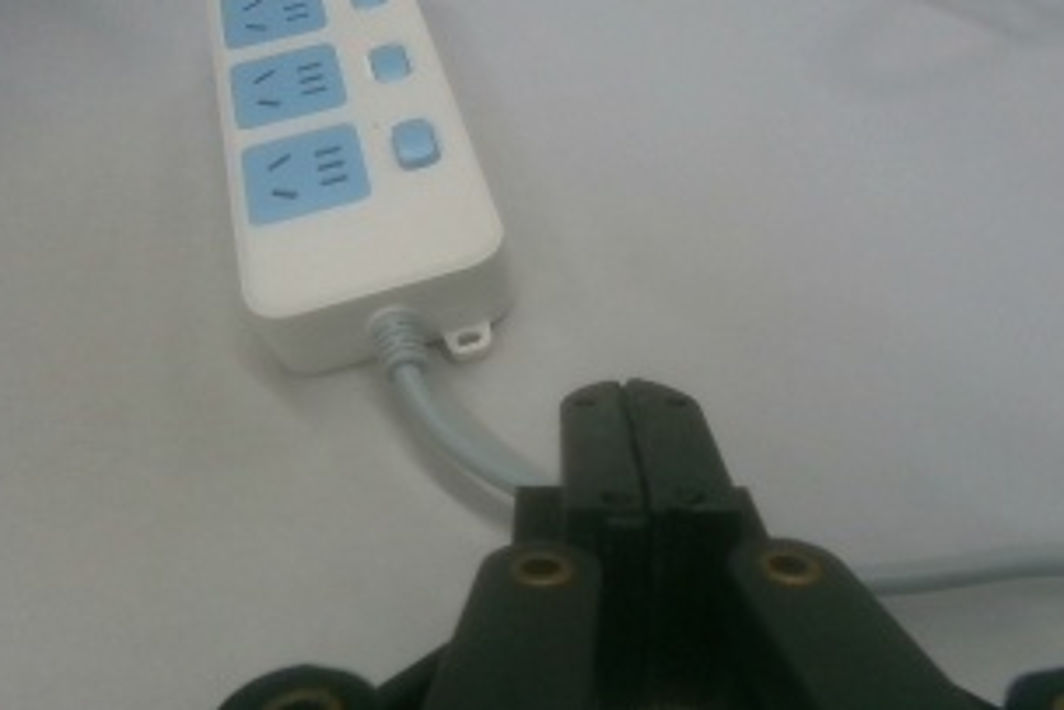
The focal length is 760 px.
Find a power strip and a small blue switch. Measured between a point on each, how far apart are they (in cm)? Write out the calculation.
Power strip: at (369, 225), depth ≈ 20.7 cm
Small blue switch: at (414, 138), depth ≈ 22.1 cm
Offset in the image plane ≈ 3.0 cm
Depth offset = 22.1 − 20.7 = 1.4 cm
Straight-line distance = √(offset in the image plane² + depth offset²) = √(3.0² + 1.4²) = 3.3 cm
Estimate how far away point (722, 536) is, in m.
0.082
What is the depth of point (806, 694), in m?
0.057
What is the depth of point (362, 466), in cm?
20.2
